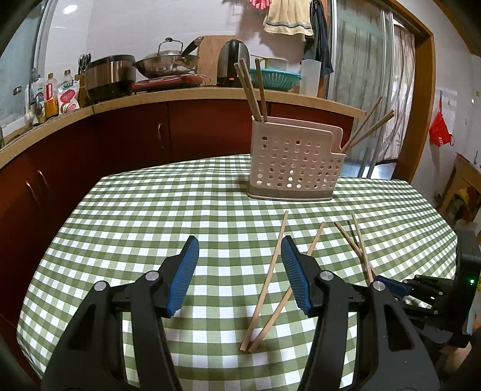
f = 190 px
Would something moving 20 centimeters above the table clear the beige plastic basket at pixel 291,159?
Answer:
yes
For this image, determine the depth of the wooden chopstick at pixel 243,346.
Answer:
13.6 centimeters
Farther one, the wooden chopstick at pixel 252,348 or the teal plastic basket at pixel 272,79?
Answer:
the teal plastic basket
